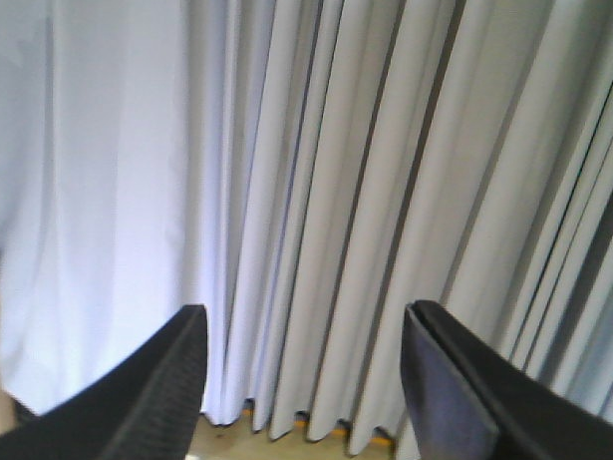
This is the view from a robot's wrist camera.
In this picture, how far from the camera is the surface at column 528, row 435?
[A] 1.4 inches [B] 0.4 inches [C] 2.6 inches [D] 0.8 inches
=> C
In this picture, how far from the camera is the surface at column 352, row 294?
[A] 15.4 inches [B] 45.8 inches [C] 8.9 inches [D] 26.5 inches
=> B
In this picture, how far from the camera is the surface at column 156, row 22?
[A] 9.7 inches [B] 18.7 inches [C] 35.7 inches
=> C
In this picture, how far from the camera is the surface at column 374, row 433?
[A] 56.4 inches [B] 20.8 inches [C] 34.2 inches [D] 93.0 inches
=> A
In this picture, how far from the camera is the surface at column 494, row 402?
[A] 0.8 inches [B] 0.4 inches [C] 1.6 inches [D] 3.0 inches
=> D
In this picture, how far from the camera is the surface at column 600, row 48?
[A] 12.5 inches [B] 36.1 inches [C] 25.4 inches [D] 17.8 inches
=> B
